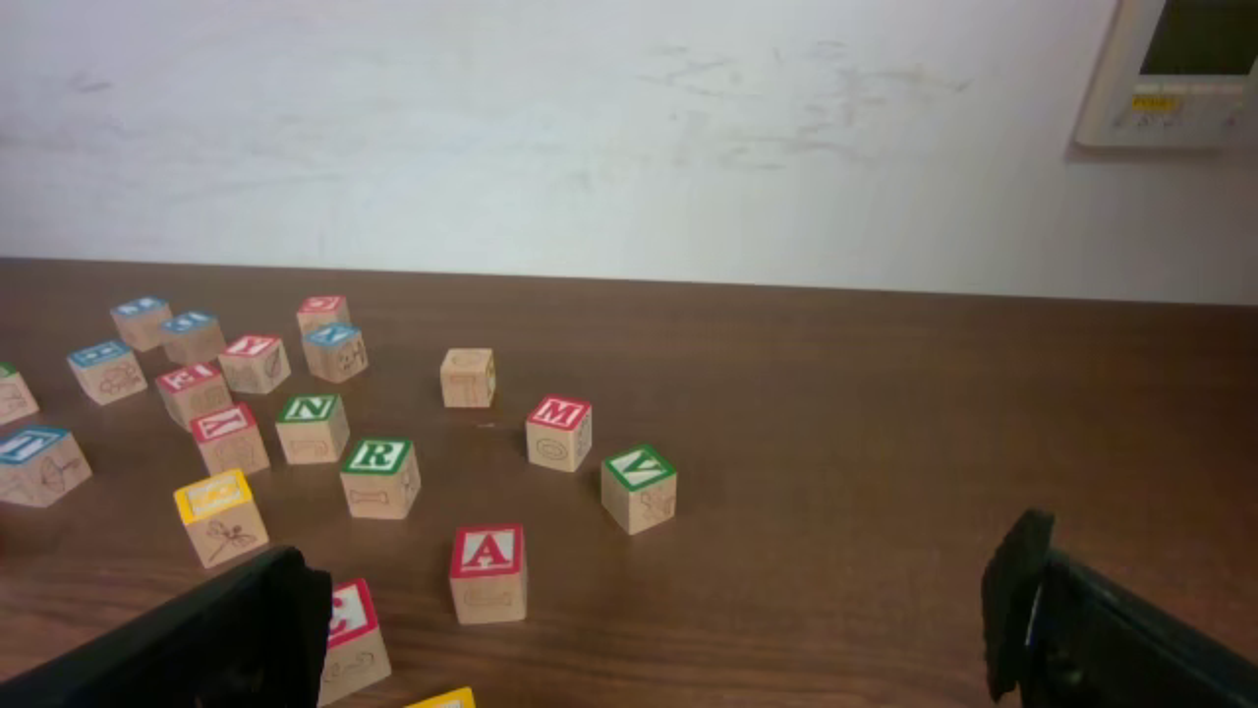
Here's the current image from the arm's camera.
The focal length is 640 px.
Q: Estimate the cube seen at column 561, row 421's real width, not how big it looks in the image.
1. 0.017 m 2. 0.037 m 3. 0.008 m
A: 2
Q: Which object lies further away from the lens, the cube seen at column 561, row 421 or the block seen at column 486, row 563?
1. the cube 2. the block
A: 1
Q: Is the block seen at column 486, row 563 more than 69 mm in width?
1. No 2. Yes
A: 1
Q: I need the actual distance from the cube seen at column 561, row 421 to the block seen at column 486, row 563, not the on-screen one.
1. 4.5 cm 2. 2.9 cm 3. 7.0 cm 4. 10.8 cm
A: 4
